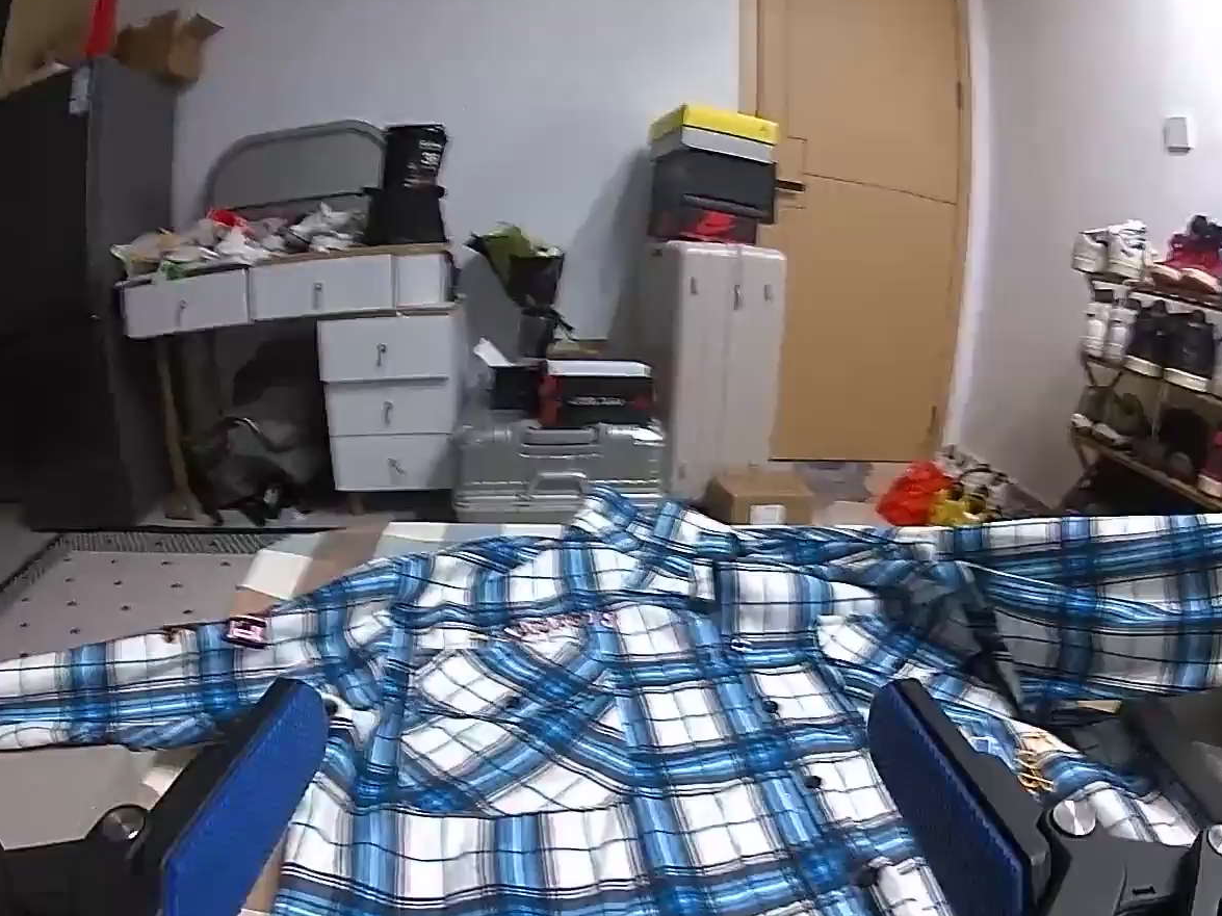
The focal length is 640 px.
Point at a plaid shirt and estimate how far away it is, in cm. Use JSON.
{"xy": [604, 880], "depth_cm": 29.3}
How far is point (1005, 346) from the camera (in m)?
1.835
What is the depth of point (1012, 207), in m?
1.681
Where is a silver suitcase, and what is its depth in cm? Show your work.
Position in the image: (518, 472)
Edge pixels: (457, 466), (662, 472)
Size in the image = √((662 − 457)² + (472 − 466)²) = 205 px
Real size ≈ 44.0 cm
Distance from the camera = focal length × real size ÷ size in the image = 640 × 44.0 ÷ 205 = 137.4 cm
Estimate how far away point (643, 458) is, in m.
1.365
